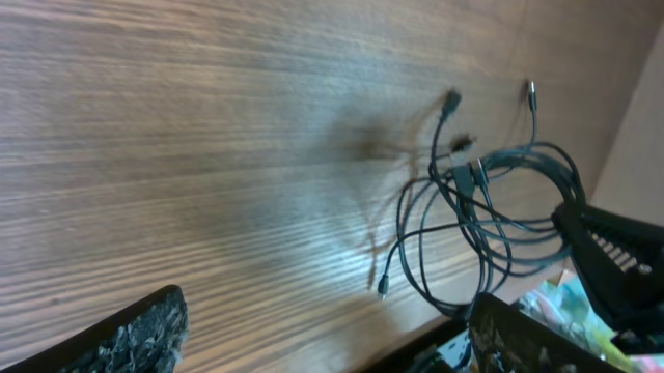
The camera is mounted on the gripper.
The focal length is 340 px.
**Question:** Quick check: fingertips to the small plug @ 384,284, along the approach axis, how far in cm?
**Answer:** approx. 20.7cm

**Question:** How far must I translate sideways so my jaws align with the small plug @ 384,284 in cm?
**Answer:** 5.6cm right

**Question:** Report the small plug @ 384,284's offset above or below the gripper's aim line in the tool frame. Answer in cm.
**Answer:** 17.9cm down

